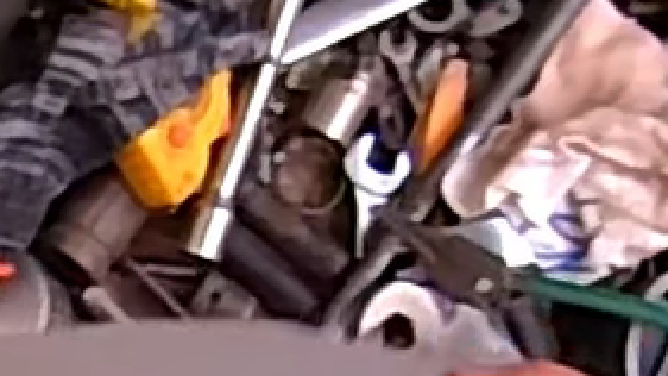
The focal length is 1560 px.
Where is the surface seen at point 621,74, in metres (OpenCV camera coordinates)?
(0.134, -0.053, 0.740)

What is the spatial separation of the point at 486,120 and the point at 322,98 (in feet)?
0.248

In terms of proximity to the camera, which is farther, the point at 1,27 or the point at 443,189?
the point at 443,189

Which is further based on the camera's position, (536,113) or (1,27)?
(536,113)

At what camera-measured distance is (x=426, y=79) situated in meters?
0.738

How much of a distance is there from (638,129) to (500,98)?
0.063 metres

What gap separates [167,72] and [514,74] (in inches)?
7.01

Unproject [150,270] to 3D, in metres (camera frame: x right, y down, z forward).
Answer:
(-0.082, 0.037, 0.697)

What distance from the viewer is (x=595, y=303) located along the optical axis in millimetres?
683

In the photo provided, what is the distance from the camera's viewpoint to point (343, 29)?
73.2 cm

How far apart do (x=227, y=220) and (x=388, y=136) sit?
9.5cm

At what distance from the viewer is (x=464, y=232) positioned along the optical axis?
69.7cm

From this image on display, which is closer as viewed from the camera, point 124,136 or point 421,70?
point 124,136

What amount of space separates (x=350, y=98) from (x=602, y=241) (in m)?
0.130

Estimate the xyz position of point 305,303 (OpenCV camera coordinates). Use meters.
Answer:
(-0.013, 0.051, 0.699)

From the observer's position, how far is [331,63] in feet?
2.395

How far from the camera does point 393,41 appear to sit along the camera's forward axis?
74.2cm

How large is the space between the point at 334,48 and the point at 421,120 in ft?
0.173

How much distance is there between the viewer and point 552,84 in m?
0.737

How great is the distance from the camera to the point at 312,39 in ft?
2.389

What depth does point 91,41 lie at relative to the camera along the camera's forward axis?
2.020ft
